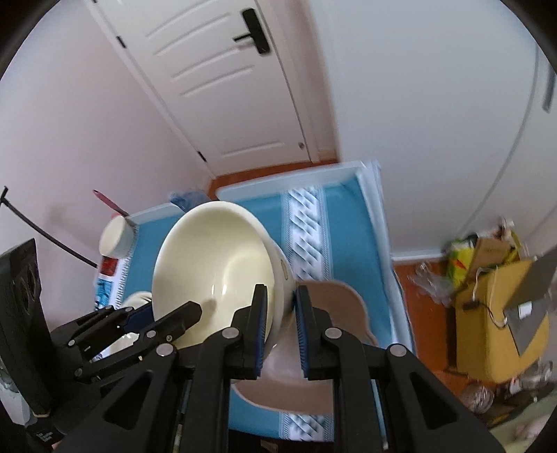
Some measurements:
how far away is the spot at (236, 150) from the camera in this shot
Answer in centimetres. 148 cm
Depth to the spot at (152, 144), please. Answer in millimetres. 1106 mm
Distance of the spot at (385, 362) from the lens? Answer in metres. 0.06 m
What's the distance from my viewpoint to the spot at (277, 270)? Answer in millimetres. 102 mm
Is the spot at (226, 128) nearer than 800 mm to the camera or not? no
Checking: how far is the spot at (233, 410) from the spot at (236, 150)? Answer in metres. 1.55 m
